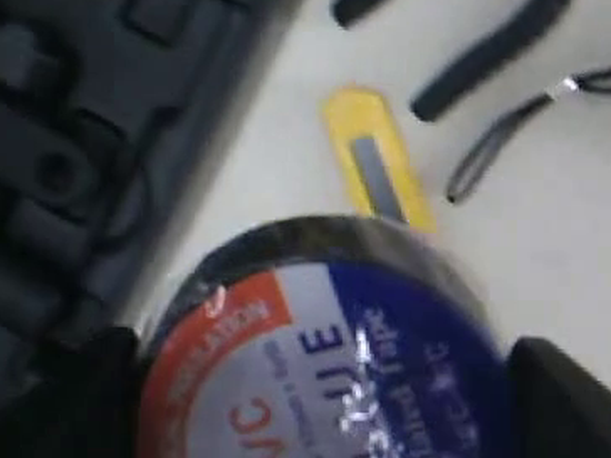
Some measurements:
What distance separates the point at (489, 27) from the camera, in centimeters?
28.4 cm

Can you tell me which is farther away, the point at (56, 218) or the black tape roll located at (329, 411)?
The point at (56, 218)

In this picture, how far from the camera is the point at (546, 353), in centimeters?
11.1 cm

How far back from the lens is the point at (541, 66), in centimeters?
28.6 cm

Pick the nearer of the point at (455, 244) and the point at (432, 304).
The point at (432, 304)

